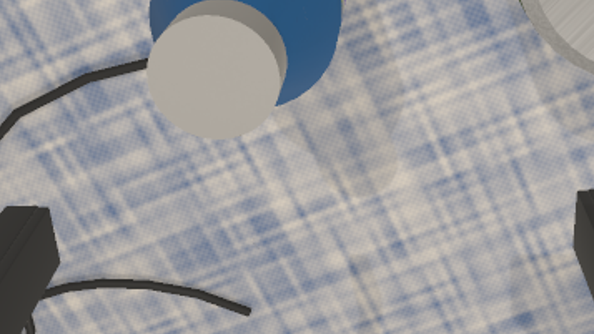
Query: For the next grasp on the bottle at (250, 9), shift left or shift right?
Result: left
Query: Along the approach direction, how far must the gripper still advance to reach the bottle at (250, 9)?
Result: 3.1 inches
